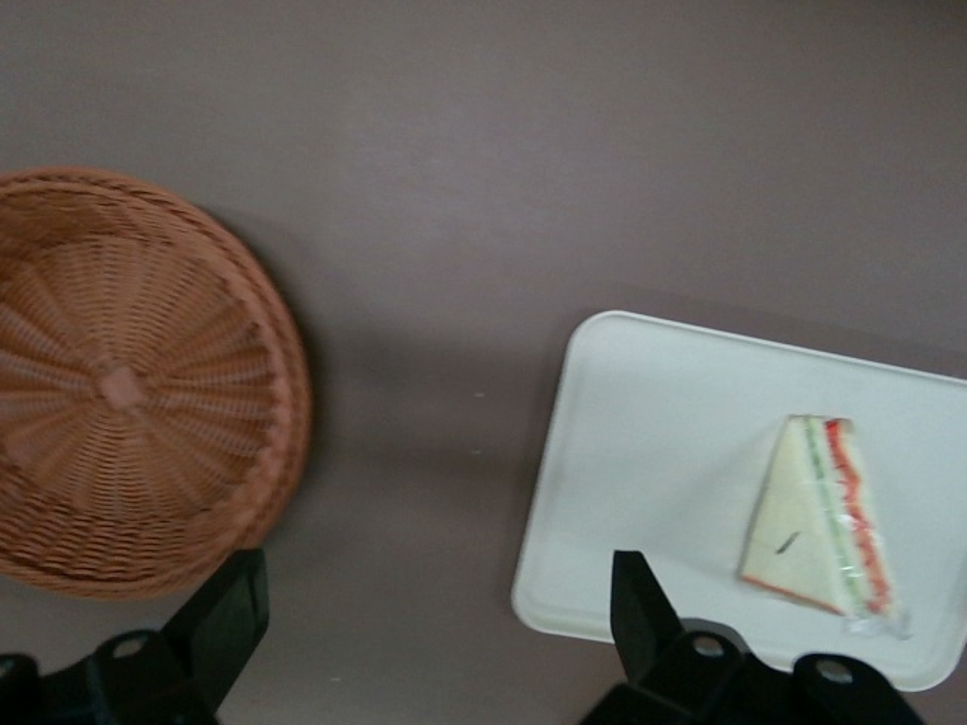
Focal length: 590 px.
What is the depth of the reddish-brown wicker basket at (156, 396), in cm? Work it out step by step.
True size ≈ 27.7 cm
Edges: (155, 188), (155, 594)
Size in pixels = 594 - 188 = 406 px
Depth = focal length × true size / size in pixels = 590 × 27.7 / 406 = 40.3 cm
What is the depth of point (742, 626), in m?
0.484
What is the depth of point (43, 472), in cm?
43.7
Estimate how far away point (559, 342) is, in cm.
43.9
